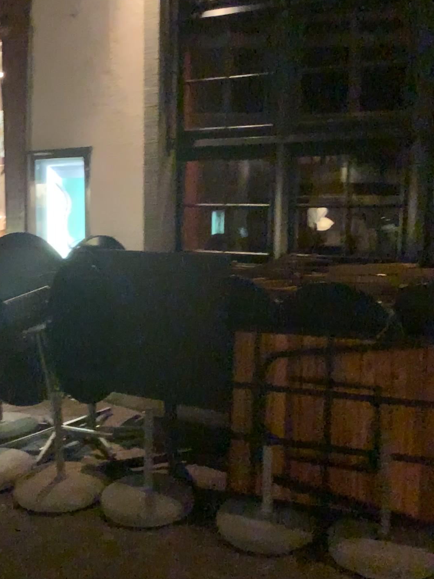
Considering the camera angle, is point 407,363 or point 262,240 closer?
point 407,363

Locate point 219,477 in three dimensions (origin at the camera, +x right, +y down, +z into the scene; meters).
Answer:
(0.01, 0.95, 3.33)

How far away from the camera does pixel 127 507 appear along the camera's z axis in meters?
2.94

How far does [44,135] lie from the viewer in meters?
4.84

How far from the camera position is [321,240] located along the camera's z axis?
13.5 ft

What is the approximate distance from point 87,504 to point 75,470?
0.26 m

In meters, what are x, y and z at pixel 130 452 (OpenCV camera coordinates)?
(-0.48, 0.90, 3.61)

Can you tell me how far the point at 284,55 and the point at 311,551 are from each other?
9.35 ft

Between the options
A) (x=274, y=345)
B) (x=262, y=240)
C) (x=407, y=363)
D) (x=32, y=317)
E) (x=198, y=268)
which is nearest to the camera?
(x=407, y=363)

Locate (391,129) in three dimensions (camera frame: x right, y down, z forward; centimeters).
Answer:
(101, -92, 382)

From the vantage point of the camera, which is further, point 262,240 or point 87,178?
point 87,178

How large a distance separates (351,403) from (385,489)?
382 millimetres

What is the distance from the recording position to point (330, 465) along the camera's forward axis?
2.91 meters

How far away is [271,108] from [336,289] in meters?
1.54

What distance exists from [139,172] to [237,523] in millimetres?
2364

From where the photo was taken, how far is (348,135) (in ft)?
12.9

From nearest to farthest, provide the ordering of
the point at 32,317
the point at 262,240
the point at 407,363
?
the point at 407,363
the point at 32,317
the point at 262,240

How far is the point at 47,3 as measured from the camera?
4.75m

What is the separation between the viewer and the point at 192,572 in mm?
2591

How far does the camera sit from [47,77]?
188 inches

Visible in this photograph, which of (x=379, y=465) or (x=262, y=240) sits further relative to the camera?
(x=262, y=240)

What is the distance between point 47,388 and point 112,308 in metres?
0.62

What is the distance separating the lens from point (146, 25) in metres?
4.17
